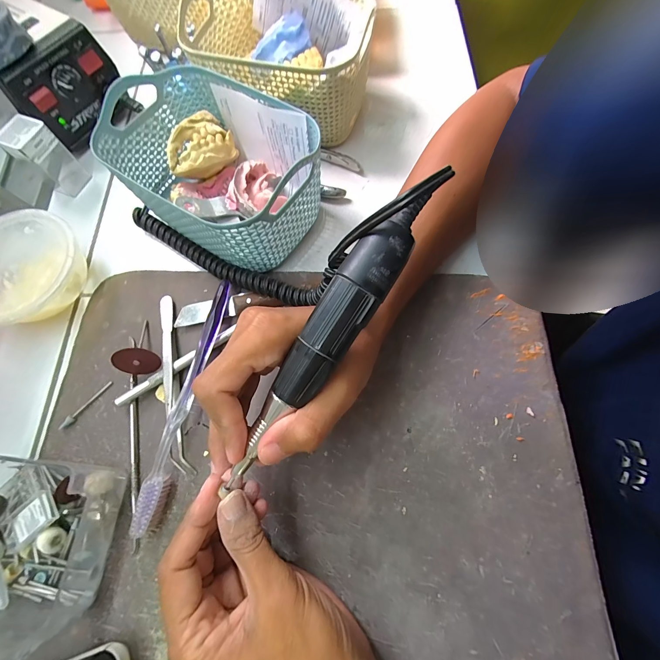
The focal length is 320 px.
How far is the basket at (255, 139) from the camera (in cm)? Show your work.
Edge pixels: (102, 104), (319, 213)
Real size parallel to the image plane: about 21.0 cm
Size in the image = sqrt((319 - 102)^2 + (213 - 104)^2) = 243 px
Depth = focal length * real size / size in the image = 320 * 21.0 / 243 = 27.7 cm
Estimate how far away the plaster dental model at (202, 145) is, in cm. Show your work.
Edge pixels: (166, 152), (239, 152)
Real size parallel to the image plane: about 6.4 cm
Size in the image = 239 - 166 = 73 px
Depth = focal length * real size / size in the image = 320 * 6.4 / 73 = 28.1 cm
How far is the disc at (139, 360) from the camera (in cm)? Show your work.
Edge pixels: (111, 363), (161, 359)
Real size parallel to the image plane: about 3.9 cm
Size in the image = sqrt((161 - 111)^2 + (363 - 359)^2) = 50 px
Depth = focal length * real size / size in the image = 320 * 3.9 / 50 = 25.0 cm
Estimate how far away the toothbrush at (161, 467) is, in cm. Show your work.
Edge pixels: (225, 281), (137, 539)
Real size parallel to the image plane: about 20.9 cm
Size in the image = sqrt((225 - 137)^2 + (539 - 281)^2) = 273 px
Depth = focal length * real size / size in the image = 320 * 20.9 / 273 = 24.5 cm
